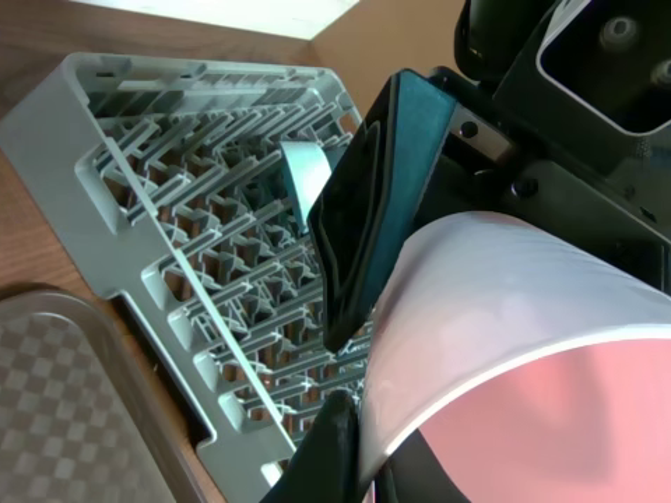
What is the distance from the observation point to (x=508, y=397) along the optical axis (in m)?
0.103

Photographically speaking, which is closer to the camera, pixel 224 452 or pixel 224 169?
pixel 224 452

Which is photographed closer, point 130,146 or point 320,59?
point 130,146

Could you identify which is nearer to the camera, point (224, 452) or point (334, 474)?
point (334, 474)

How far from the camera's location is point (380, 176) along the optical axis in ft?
0.385

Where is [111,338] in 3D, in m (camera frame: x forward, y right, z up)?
(0.380, -0.183, -0.071)

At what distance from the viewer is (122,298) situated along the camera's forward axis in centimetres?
39.9

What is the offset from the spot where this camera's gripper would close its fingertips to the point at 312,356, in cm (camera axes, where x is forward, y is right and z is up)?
(37.7, -2.8, -7.5)

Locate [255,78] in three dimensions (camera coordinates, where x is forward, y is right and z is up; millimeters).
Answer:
(567, -98, 213)

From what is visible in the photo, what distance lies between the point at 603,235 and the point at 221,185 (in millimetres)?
433

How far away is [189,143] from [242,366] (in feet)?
0.910

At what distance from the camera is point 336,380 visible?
1.731 feet

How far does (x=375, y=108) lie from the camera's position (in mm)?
137

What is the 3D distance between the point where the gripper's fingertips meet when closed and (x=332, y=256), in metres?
0.047

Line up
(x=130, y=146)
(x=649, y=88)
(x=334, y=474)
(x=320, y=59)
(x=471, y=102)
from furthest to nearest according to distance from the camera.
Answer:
(x=320, y=59) > (x=130, y=146) > (x=471, y=102) > (x=649, y=88) > (x=334, y=474)

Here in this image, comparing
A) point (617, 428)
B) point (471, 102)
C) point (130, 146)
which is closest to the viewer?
point (617, 428)

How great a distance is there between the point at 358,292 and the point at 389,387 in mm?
33

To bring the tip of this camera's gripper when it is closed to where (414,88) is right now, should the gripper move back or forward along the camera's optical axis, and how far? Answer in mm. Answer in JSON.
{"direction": "forward", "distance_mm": 30}

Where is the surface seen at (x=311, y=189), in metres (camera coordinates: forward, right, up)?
(0.535, -0.028, 0.073)

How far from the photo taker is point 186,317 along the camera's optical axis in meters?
0.377

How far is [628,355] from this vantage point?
93 millimetres

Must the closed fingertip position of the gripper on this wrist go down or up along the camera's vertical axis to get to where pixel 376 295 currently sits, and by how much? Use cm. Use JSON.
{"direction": "up", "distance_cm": 2.4}

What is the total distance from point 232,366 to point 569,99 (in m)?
0.319

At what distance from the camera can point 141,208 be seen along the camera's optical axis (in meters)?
0.351

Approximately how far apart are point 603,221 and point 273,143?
0.543m

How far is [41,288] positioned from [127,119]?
190 mm

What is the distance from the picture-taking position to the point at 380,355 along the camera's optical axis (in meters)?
0.085
